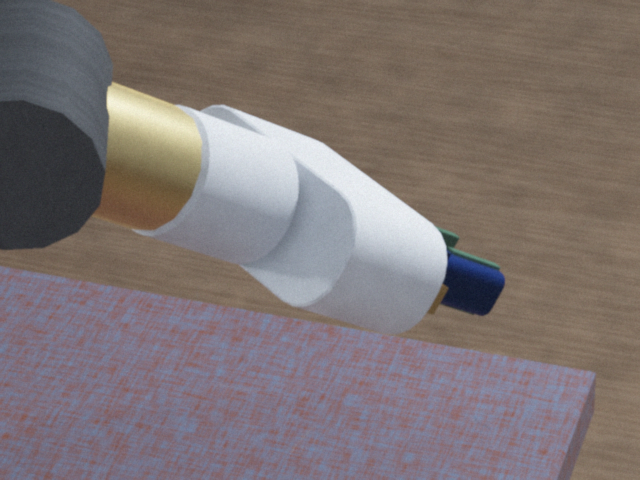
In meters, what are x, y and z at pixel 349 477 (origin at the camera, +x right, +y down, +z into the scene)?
(0.014, 0.112, 1.147)

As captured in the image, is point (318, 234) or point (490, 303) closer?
point (318, 234)

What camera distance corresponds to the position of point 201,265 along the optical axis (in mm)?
2312

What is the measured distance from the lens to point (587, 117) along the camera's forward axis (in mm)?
2492

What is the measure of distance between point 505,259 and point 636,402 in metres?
0.235

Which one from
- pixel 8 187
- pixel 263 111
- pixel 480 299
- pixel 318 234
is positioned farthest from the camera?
pixel 263 111

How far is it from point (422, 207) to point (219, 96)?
0.956 ft

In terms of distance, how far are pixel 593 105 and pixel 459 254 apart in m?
1.484

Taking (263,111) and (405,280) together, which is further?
(263,111)

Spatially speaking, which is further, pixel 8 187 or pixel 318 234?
pixel 318 234

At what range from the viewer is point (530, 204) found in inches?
93.43

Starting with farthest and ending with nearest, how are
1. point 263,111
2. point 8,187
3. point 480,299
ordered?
point 263,111 → point 480,299 → point 8,187

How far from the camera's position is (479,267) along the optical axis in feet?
3.456

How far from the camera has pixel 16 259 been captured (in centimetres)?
232.9

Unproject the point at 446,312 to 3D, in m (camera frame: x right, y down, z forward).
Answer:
(0.116, 0.067, 2.242)

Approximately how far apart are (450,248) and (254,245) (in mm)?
117

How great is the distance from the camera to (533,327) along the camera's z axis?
2220 mm

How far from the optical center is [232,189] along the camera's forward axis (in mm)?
941

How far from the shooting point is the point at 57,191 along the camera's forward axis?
34.37 inches

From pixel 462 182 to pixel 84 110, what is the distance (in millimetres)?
1555

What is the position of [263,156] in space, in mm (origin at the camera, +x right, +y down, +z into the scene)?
(-22, -33, 958)

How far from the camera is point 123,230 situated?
236.1 centimetres

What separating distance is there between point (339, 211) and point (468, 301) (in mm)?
121
